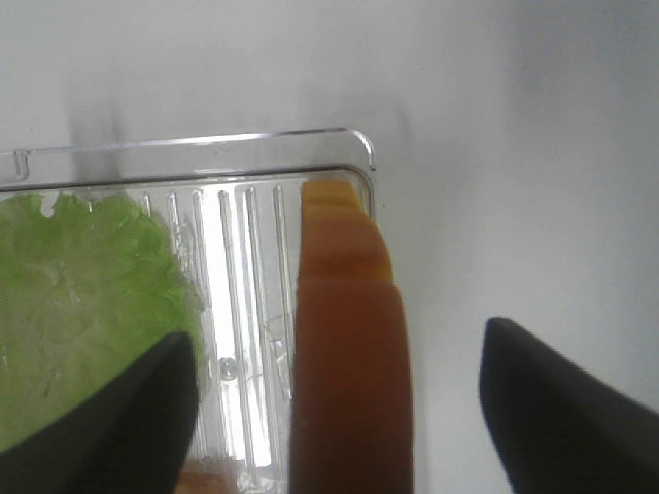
### Which of these is nearer to the robot's fingertips: the crust at 345,360 or the lettuce at 82,309?
the crust

